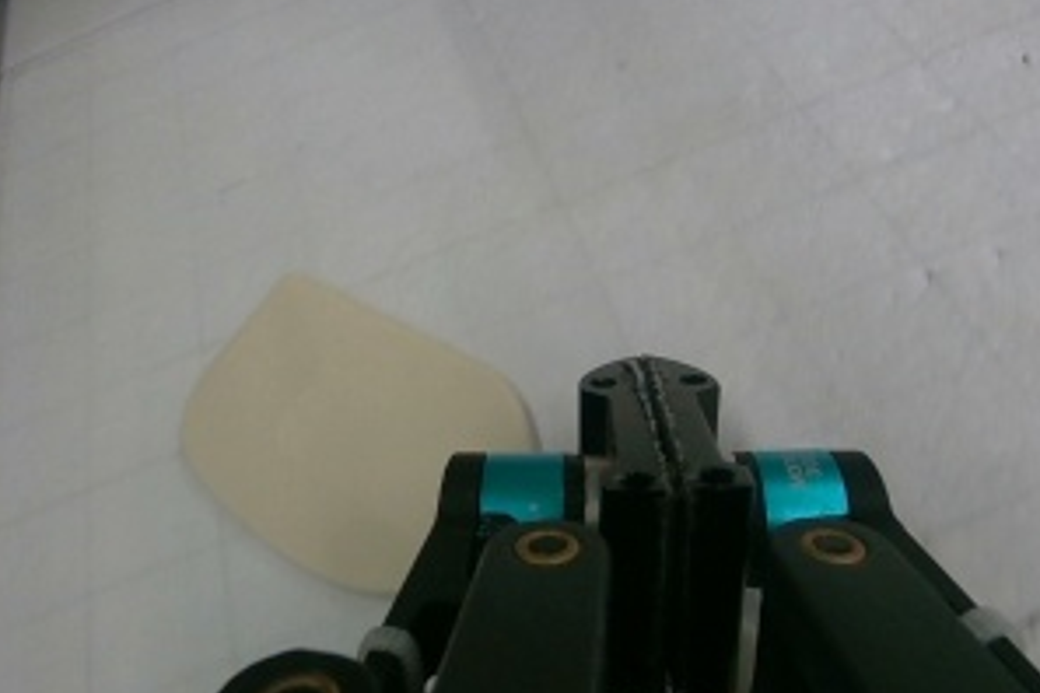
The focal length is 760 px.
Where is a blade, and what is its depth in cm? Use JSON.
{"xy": [348, 435], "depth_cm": 12.6}
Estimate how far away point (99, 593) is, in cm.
12.1
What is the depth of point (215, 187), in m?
0.164
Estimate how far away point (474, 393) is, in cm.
12.5
